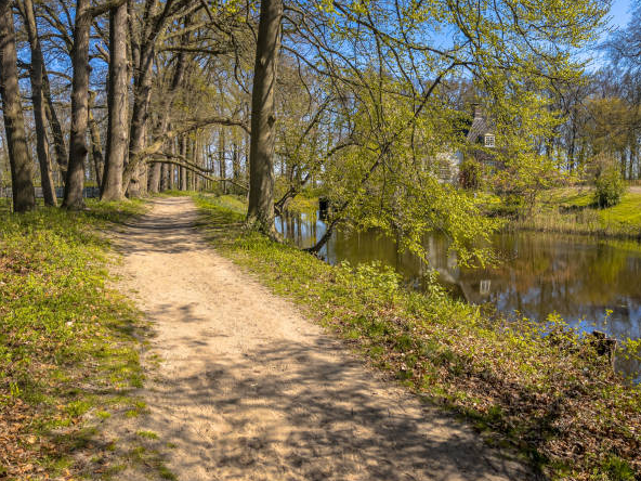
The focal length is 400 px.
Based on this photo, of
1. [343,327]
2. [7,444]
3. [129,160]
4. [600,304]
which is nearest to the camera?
[7,444]

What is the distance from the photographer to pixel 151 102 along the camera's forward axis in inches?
821

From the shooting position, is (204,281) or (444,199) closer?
(204,281)

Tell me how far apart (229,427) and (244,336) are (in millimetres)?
1921

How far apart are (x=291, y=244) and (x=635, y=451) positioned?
375 inches

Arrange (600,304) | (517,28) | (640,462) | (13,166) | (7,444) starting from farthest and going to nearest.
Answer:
(600,304)
(13,166)
(517,28)
(640,462)
(7,444)

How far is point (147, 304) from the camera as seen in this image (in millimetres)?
6437

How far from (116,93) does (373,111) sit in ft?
31.3

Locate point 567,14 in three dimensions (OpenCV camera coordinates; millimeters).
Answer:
(4687, -4276, 7537)

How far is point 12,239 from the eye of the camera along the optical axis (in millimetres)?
7227

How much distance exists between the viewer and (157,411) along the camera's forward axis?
3.87m

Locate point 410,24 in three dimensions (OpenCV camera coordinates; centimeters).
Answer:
(209, -500, 921)

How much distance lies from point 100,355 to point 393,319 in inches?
164

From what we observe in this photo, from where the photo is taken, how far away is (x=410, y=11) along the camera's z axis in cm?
891

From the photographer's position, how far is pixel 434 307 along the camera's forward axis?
25.5ft

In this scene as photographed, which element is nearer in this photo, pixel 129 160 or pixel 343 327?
pixel 343 327

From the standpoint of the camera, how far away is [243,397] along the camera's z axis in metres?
4.28

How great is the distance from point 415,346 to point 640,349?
26.7 feet

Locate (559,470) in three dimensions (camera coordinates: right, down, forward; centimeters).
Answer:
(207, 199, 347)

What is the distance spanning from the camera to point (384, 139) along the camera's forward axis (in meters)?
10.9

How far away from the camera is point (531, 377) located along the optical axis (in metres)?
5.25

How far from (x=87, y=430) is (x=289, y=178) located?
1346 cm

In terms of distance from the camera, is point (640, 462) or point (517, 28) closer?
point (640, 462)
